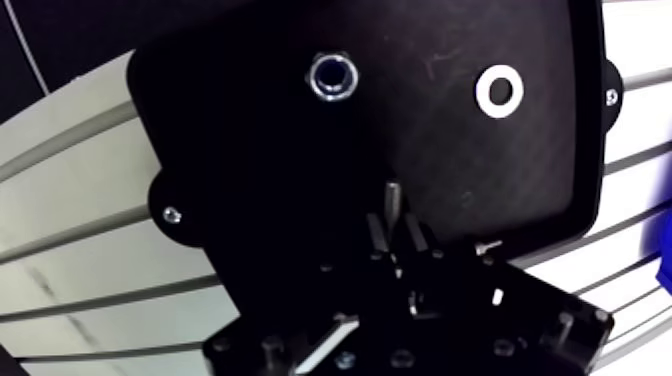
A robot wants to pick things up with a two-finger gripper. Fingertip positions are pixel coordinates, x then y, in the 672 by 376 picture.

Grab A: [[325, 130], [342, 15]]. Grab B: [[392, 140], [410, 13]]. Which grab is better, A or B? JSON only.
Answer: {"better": "A", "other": "misses"}

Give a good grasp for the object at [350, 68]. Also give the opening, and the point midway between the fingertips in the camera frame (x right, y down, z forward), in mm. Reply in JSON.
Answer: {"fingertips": [[285, 98], [379, 50]], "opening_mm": 41, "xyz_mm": [4, -46, 143]}

